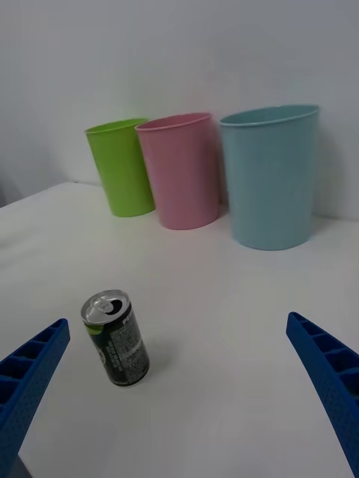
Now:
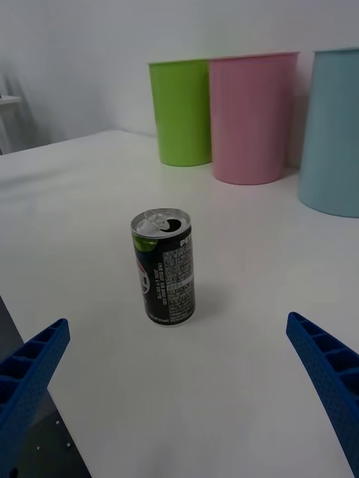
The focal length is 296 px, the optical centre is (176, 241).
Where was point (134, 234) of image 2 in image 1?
[84, 322]
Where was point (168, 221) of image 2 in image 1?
[112, 302]
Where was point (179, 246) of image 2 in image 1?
[123, 325]
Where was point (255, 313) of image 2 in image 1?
[199, 360]
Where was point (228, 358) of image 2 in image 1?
[178, 407]
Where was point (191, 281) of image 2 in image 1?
[139, 346]
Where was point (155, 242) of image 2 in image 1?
[101, 327]
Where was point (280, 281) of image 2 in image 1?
[218, 325]
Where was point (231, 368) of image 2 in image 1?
[181, 416]
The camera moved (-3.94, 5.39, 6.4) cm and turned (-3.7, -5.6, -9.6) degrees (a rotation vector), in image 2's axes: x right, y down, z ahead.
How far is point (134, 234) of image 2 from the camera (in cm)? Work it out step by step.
Same point in image 1: (84, 322)
Lens distortion: small
Corrected for the turn = (84, 322) rotated by (3.7, 5.6, 9.6) degrees = (106, 287)
Parallax in y = 287 - 234 = 53 px
Pixels from centre = 287 - 241 = 46 px
Depth = (focal length × move down - pixels from centre × move ahead) / parallax = (296 × 5.39 - 46 × 6.4) / 53 = (1595.44 - 294.4) / 53 = 1301.04 / 53 = 24.5 cm
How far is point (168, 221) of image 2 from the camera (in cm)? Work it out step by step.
Same point in image 1: (112, 302)
Lens distortion: small
Corrected for the turn = (112, 302) rotated by (3.7, 5.6, 9.6) degrees = (135, 273)
Parallax in y = 273 - 221 = 52 px
Pixels from centre = 273 - 241 = 32 px
Depth = (focal length × move down - pixels from centre × move ahead) / parallax = (296 × 5.39 - 32 × 6.4) / 52 = (1595.44 - 204.8) / 52 = 1390.64 / 52 = 26.7 cm
